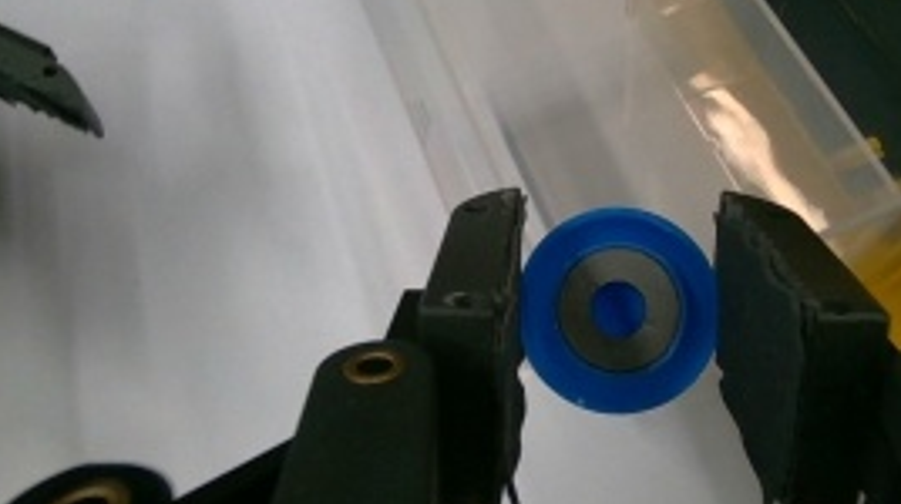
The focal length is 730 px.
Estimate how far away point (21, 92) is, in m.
0.181
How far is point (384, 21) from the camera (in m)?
0.166
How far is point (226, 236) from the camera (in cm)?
25.6
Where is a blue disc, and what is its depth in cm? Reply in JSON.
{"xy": [620, 283], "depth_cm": 8.6}
